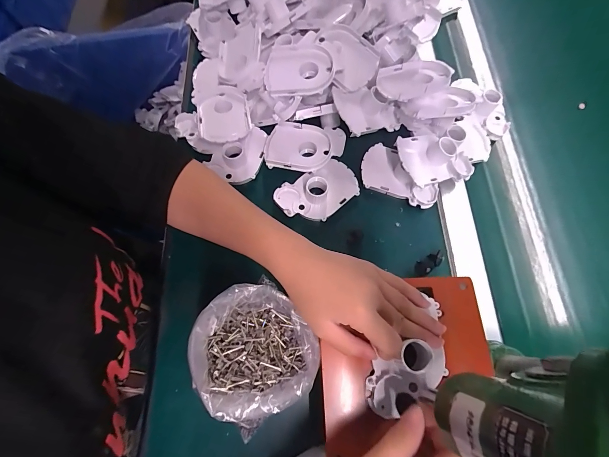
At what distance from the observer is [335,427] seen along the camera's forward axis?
0.833 feet

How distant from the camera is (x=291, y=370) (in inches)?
10.60

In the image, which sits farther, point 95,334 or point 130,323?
point 130,323

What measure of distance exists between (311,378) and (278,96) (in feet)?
1.042

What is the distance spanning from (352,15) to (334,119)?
153 mm

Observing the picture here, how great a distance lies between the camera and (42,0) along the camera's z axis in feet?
4.337

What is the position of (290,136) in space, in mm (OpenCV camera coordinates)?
(-18, -123, 406)

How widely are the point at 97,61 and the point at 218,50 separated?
0.438 meters

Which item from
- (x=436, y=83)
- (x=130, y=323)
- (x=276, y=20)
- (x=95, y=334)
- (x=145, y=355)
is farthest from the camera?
(x=276, y=20)

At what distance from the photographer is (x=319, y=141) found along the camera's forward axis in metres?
0.396

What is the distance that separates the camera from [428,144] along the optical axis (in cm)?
39.0

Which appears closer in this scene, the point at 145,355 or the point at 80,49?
the point at 145,355

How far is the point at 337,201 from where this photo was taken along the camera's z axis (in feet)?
1.265

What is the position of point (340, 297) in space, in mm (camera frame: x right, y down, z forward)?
(28, 55, 240)

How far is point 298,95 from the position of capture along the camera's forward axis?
371mm

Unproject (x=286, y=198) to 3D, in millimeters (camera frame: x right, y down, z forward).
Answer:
(-23, -39, 386)

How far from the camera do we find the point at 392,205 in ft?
1.289

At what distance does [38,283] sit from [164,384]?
0.572 feet

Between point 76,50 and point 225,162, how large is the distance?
22.72 inches

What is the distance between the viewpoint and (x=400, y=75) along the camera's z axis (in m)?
0.391

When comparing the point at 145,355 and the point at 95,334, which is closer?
the point at 95,334

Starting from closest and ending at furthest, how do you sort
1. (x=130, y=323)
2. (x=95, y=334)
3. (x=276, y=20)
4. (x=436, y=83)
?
1. (x=95, y=334)
2. (x=130, y=323)
3. (x=436, y=83)
4. (x=276, y=20)

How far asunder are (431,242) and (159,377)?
34.6 centimetres
